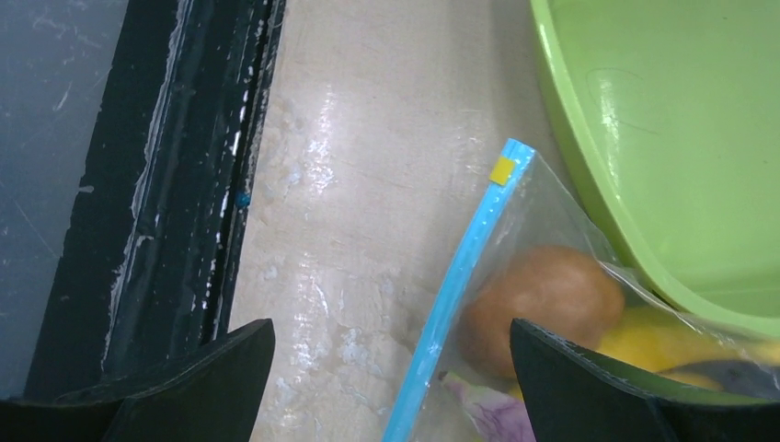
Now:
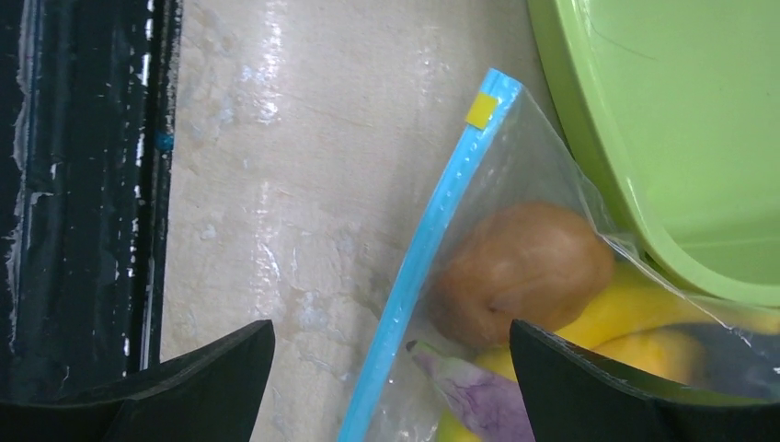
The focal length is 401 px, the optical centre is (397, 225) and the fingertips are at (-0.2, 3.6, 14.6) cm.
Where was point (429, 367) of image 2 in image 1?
[459, 395]
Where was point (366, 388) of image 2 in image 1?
[401, 416]
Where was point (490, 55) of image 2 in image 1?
[512, 131]
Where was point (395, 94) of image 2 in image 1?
[433, 162]
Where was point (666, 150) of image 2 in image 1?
[674, 209]
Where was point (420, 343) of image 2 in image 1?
[451, 372]
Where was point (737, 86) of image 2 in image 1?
[735, 155]
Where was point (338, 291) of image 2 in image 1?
[378, 329]
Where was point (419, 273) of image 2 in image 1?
[451, 306]
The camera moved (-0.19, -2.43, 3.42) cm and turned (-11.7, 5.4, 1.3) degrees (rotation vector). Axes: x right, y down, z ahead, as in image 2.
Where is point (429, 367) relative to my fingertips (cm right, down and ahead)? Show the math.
In image 1: (459, 395)
Lens distortion: small
With the camera's turn undone = (459, 395) rotated by (11.7, -5.4, -1.3) degrees = (421, 303)
Disparity in y = 303 - 367 = -64 px
Pixels from centre = 303 - 225 = 78 px
Depth = (focal length × move down - pixels from centre × move ahead) / disparity = (401 × (-2.43) - 78 × 3.42) / (-64) = (-974.43 - 266.76) / (-64) = -1241.19 / (-64) = 19.4 cm
Right of the camera = (x - centre x) × depth / focal length = (429 - 397) × 19.4 / 401 = 1.5 cm
Down from the camera = (y - centre y) × depth / focal length = (367 - 225) × 19.4 / 401 = 6.9 cm
From the fingertips = (right, down, depth) - fingertips = (1.5, 6.9, 19.4) - (-0.2, 3.6, 14.6) = (1.7, 3.3, 4.8) cm
Between the fingers? no
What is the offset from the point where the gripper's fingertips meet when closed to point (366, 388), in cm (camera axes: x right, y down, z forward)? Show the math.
In image 1: (401, 416)
Lens distortion: small
With the camera's turn undone = (401, 416) rotated by (11.7, -5.4, -1.3) degrees = (367, 324)
Disparity in y = 324 - 388 = -64 px
Pixels from centre = 324 - 225 = 99 px
Depth = (focal length × move down - pixels from centre × move ahead) / disparity = (401 × (-2.43) - 99 × 3.42) / (-64) = (-974.43 - 338.58) / (-64) = -1313.01 / (-64) = 20.5 cm
Right of the camera = (x - centre x) × depth / focal length = (366 - 397) × 20.5 / 401 = -1.6 cm
Down from the camera = (y - centre y) × depth / focal length = (388 - 225) × 20.5 / 401 = 8.3 cm
From the fingertips = (right, down, depth) - fingertips = (-1.6, 8.3, 20.5) - (-0.2, 3.6, 14.6) = (-1.4, 4.7, 5.9) cm
Between the fingers? no
